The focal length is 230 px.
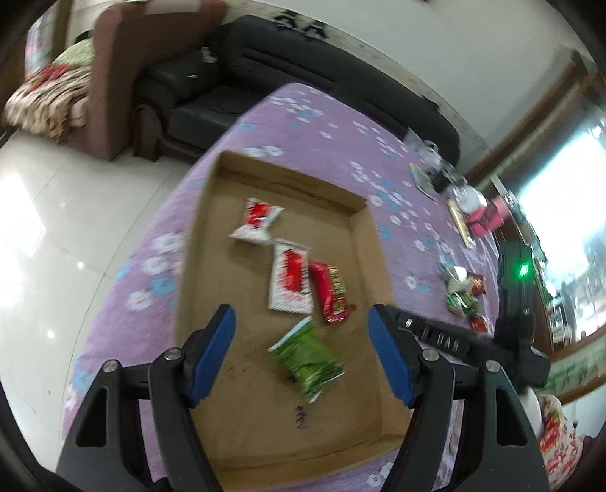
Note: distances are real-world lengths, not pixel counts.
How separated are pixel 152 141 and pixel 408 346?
4.437 feet

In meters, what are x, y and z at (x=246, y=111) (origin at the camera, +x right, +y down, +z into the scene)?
(-0.271, -0.697, 1.004)

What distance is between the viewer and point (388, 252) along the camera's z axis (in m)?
0.328

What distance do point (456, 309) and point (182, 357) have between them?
0.402 m

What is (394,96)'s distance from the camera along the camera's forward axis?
115.7cm

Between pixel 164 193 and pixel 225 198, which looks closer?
pixel 225 198

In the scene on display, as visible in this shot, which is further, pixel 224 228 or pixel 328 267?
pixel 328 267

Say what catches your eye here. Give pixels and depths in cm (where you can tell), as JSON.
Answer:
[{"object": "red bar", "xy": [331, 293], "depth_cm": 22.3}, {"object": "green packet", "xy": [307, 356], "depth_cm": 17.4}, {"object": "shallow cardboard tray", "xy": [373, 246], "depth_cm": 27.4}, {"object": "brown armchair", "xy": [114, 76]}, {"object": "black sofa", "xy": [242, 80], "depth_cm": 107.4}]

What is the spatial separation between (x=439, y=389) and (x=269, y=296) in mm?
167

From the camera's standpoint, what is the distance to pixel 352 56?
3.463ft

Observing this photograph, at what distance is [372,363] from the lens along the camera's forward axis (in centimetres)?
21.9

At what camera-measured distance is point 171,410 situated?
46mm

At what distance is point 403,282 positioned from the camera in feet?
1.021

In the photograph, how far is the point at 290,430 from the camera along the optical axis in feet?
0.496

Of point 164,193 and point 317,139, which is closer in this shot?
point 317,139

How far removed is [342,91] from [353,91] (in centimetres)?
6.6

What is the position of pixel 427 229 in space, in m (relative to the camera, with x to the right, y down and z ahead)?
(0.255, -0.040, 0.418)

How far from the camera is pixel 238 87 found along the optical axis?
1.108 m
